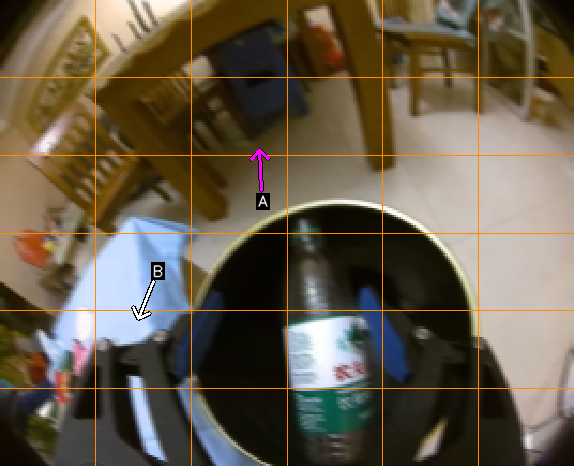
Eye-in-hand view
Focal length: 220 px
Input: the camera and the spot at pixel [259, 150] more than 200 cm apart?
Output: no
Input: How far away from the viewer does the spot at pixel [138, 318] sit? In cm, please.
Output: 16.5
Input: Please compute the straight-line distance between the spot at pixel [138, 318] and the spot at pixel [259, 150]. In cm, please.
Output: 108.1
